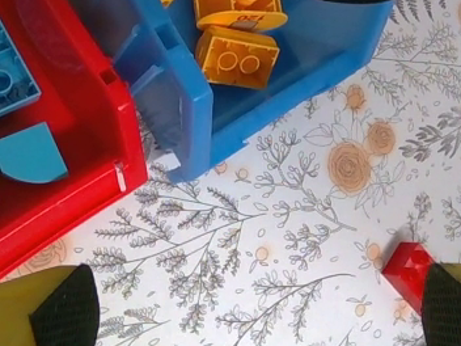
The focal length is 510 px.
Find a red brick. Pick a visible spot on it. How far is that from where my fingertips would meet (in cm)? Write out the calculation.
Where the fingertips would meet: at (260, 288), depth: about 9.4 cm
Red brick: at (404, 268), depth: about 36.9 cm
Forward = object depth - fingertip depth = 36.9 - 9.4 = 27.5 cm
Right of the fingertips: about 11.0 cm
Down from the fingertips: about 8.6 cm
Total distance = sqrt(forward^2 + right^2 + down^2) = sqrt(27.5^2 + 11.0^2 + 8.6^2) = 30.8 cm
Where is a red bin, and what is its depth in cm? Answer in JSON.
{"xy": [77, 133], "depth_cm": 29.6}
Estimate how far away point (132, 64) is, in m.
0.245
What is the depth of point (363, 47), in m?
0.328
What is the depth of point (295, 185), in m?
0.364
